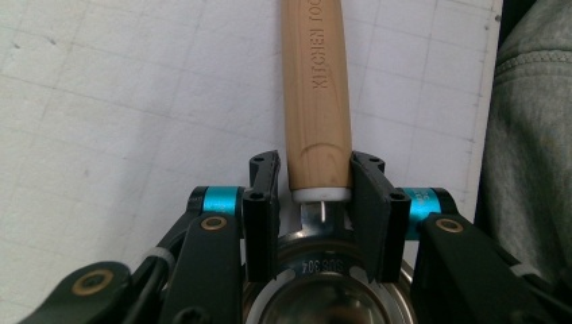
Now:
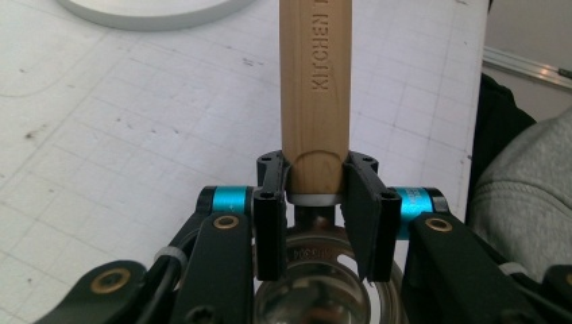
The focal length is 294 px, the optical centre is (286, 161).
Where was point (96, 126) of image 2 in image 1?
out of view
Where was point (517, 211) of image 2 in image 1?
[551, 90]
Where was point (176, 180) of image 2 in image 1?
[66, 117]
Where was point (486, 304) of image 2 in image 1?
on the gripper
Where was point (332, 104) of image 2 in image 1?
moved
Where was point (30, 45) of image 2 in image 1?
out of view
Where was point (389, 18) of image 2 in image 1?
out of view
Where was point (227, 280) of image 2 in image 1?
on the gripper
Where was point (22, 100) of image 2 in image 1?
out of view
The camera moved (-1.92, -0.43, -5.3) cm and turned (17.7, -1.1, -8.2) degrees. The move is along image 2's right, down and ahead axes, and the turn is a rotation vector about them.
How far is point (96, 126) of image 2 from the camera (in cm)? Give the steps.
Same point in image 1: out of view, so can't triangulate
Depth ≈ 18.6 cm
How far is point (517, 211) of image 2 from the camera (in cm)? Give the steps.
Same point in image 1: (551, 90)
Lens distortion: small
Without the rotation = (551, 90) rotated by (-17.7, 1.1, 8.2) degrees = (561, 221)
Disparity in x = 561 − 517 = 44 px
Pixels from centre = 561 − 286 = 275 px
Depth = (focal length × move right − pixels from centre × move ahead) ÷ disparity = (294 × (-1.92) − 275 × (-5.3)) ÷ 44 = (-564.48 − (-1457.5)) ÷ 44 = 893.02 ÷ 44 = 20.3 cm
